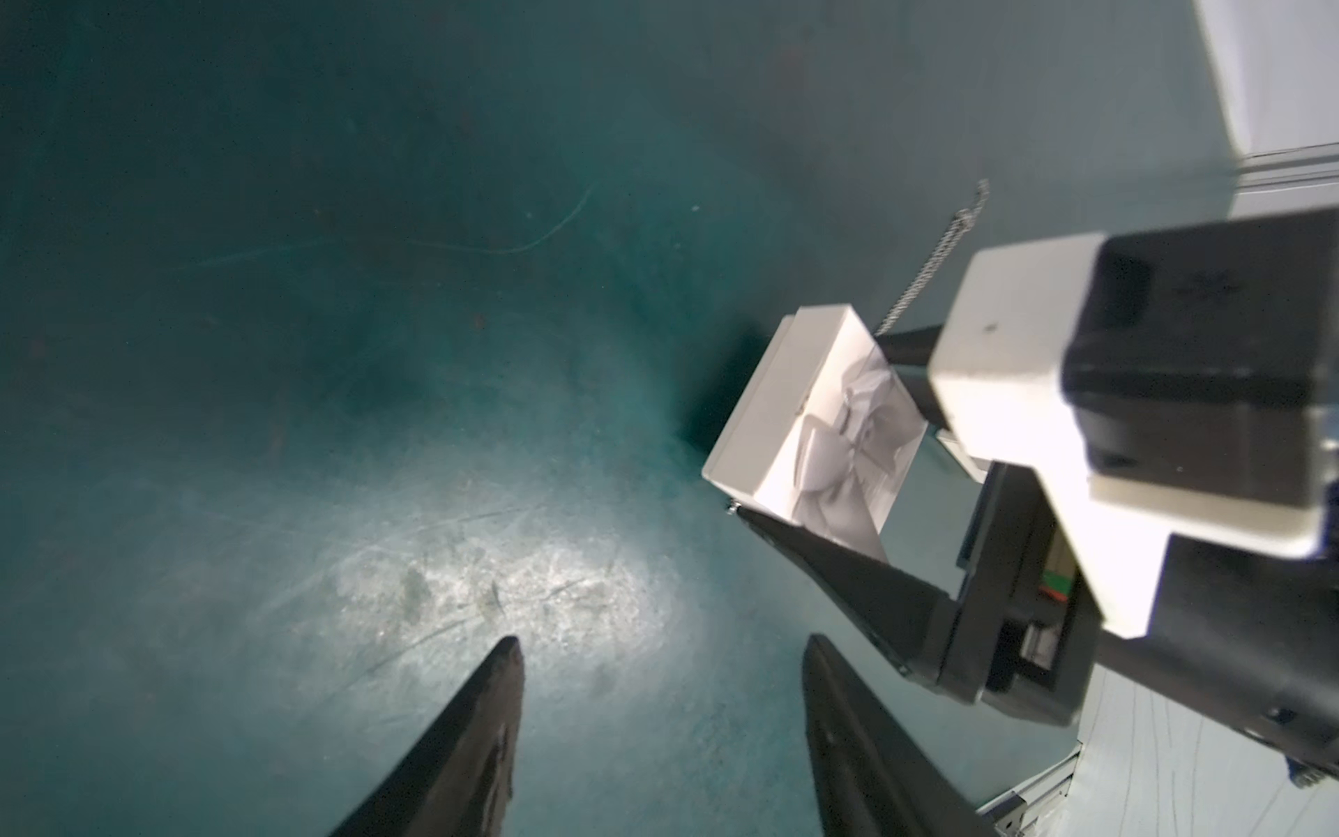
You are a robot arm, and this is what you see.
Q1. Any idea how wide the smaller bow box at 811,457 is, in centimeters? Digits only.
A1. 7.4

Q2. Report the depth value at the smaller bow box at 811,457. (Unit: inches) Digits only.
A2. 6.5

